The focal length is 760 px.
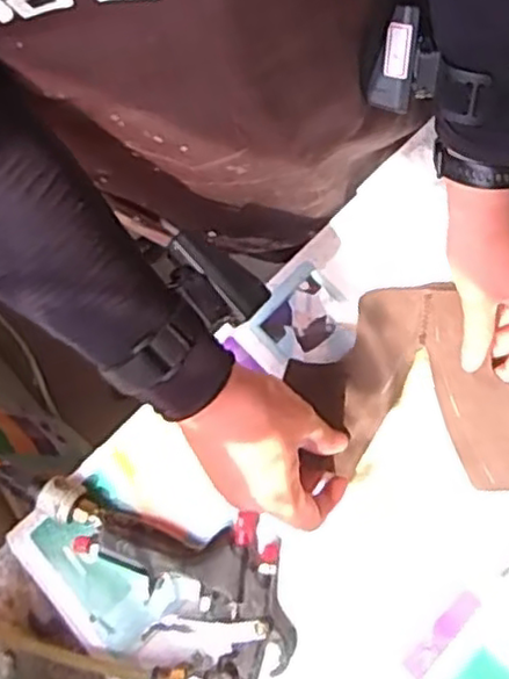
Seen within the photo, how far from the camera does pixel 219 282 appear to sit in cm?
47.6

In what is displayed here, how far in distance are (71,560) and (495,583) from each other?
321mm

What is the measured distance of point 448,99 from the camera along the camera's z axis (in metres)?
0.43

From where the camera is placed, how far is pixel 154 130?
0.43 m

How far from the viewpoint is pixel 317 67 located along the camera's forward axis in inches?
15.26

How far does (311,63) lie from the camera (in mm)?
382

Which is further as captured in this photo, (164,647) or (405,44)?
(164,647)

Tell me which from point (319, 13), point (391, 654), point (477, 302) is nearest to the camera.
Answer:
point (319, 13)

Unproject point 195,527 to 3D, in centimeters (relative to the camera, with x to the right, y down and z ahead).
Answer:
(-4.0, 13.5, 61.5)

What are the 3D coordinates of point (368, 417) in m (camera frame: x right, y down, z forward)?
(0.088, 0.055, 0.581)

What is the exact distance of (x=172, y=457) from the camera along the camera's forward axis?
63.2 centimetres

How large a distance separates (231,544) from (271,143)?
30.9cm

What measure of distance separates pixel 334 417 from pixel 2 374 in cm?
94.4

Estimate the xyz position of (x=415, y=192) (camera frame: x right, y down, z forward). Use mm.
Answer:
(137, -125, 618)

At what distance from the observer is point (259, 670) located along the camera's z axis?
0.59 metres

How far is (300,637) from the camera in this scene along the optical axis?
0.59 meters

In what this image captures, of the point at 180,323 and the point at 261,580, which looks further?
the point at 261,580

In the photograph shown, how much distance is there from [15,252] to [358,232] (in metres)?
0.30

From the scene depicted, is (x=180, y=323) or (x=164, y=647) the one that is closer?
(x=180, y=323)

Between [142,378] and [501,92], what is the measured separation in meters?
0.27

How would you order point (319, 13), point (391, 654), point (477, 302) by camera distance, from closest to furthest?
point (319, 13)
point (477, 302)
point (391, 654)

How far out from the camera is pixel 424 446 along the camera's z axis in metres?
0.59

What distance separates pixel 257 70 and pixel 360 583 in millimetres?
392
